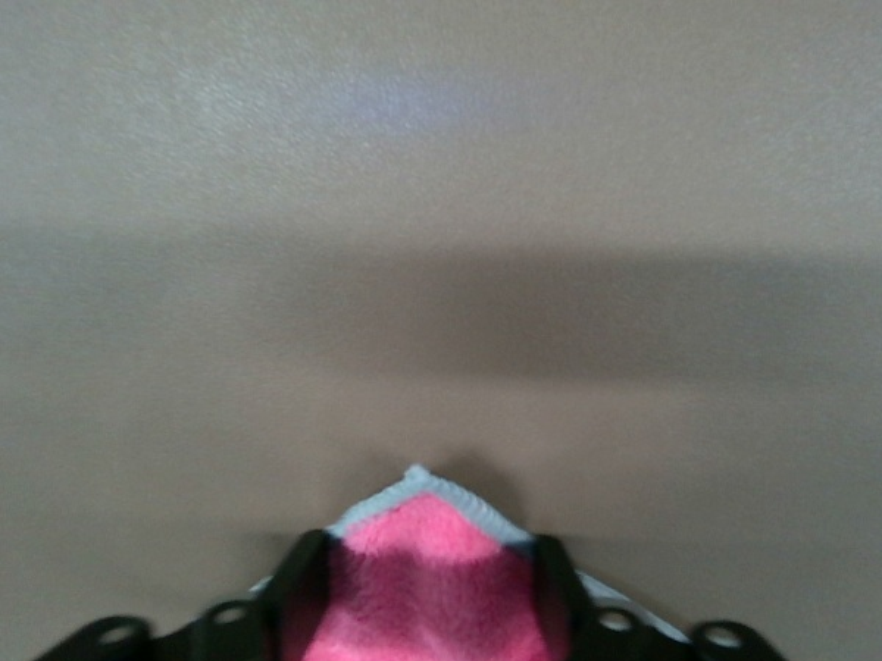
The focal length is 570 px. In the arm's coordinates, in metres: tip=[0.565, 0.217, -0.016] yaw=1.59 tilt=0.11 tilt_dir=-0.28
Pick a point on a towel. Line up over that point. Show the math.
Towel: at (427, 588)
Spot straight below the gripper: (436, 561)
Offset right in the picture ≈ 0.000 m
Offset up in the picture ≈ 0.009 m (measured parallel to the ground, though from here the point appears below the landing spot)
Picture right, in the arm's axes = (cos(yaw), sin(yaw)) = (cos(1.59), sin(1.59)) = (-0.019, 1.000)
Picture up, in the arm's axes = (-sin(yaw), cos(yaw)) = (-1.000, -0.019)
Move = offset right × picture right + offset up × picture up = 0.000 × (-0.019, 1.000) + 0.009 × (-1.000, -0.019) = (-0.009, 0.000) m
Target = tip + move = (0.565, 0.217) + (-0.009, 0.000) = (0.556, 0.217) m
Length of the move = √((-0.009)² + 0.000²) = 0.009 m
Lined up already (within 0.02 m)? 0.009 < 0.02, so yes
